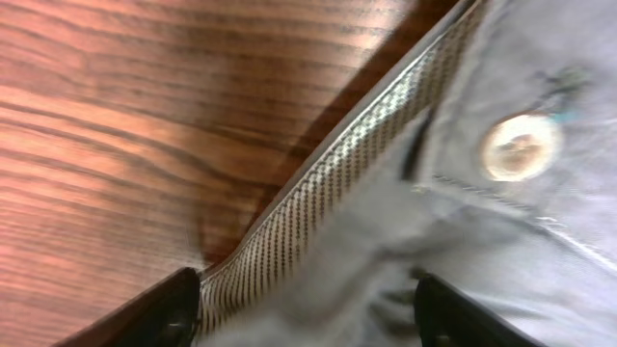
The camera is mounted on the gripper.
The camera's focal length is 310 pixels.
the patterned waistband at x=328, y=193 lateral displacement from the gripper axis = Right 0.6 centimetres.
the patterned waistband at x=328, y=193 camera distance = 8.0 centimetres.
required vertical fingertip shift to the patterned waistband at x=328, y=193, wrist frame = Up 3.3 centimetres.
